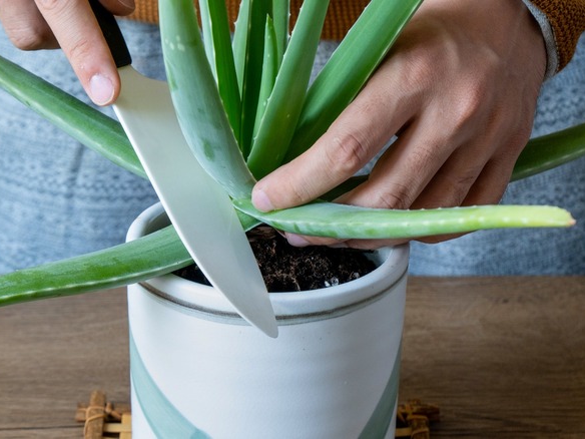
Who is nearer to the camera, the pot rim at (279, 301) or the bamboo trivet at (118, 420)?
pot rim
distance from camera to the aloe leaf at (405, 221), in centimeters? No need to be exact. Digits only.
58
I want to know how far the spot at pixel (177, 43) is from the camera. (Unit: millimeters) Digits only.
580
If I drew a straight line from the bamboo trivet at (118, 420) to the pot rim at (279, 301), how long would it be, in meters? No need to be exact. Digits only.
0.24
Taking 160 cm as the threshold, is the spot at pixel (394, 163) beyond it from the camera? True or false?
false
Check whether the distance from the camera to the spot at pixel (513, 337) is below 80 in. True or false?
true
